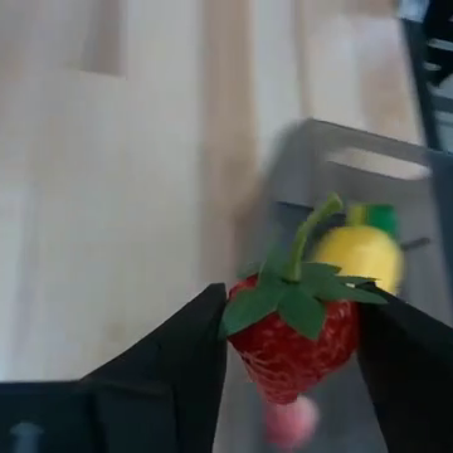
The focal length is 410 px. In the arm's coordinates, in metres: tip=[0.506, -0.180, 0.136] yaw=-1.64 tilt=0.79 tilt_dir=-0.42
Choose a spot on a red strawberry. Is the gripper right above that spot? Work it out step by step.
Red strawberry: pixel (293, 340)
Where the gripper would land: (288, 301)
Error right in the image ≈ -0.006 m
Error up in the image ≈ -0.012 m
Image right, in the arm's axes = (cos(yaw), sin(yaw)) = (cos(-1.64), sin(-1.64)) = (-0.069, -0.998)
Image up, in the arm's axes = (-sin(yaw), cos(yaw)) = (0.998, -0.069)
Move = error right × image right + error up × image up = -0.006 × (-0.069, -0.998) + (-0.012) × (0.998, -0.069) = (-0.012, 0.007) m
New position = tip + move = (0.506, -0.180) + (-0.012, 0.007) = (0.494, -0.173) m
Distance to move = √((-0.012)² + 0.007²) = 0.014 m
Lined up (within 0.02 m)? 0.014 < 0.02, so yes
